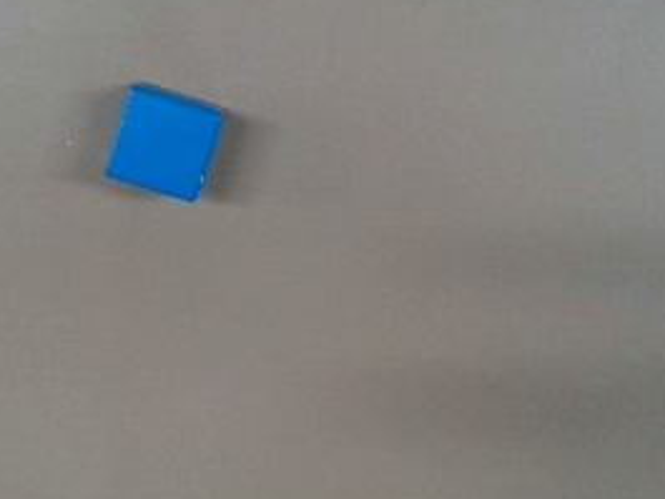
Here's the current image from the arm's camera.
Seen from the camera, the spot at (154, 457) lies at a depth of 23.0 in.
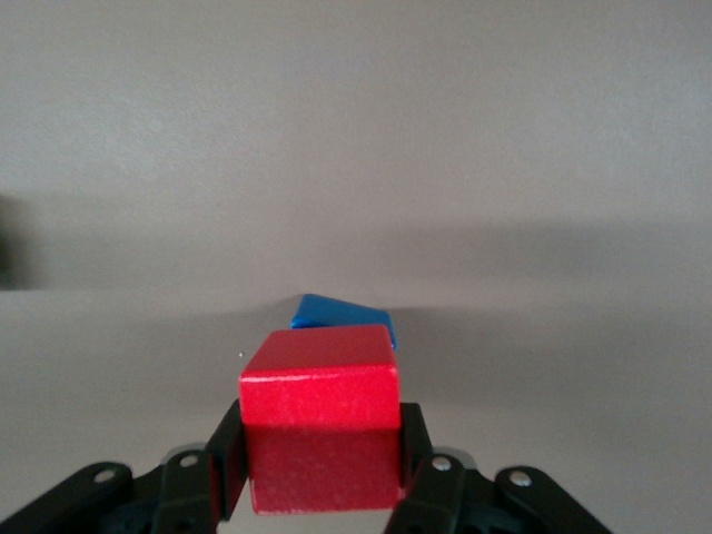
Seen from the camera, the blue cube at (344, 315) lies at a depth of 8.9 in.
